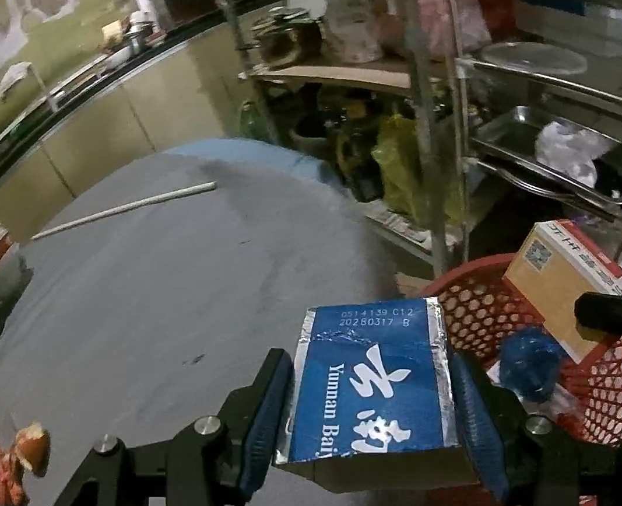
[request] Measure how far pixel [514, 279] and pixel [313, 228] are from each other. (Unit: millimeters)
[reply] 176 mm
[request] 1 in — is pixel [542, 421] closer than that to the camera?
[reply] No
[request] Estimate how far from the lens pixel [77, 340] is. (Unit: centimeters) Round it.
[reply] 33 cm
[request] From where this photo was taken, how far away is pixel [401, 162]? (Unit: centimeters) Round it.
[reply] 72 cm
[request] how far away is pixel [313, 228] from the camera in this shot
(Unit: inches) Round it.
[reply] 12 in
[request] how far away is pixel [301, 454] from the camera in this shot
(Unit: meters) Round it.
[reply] 0.09 m
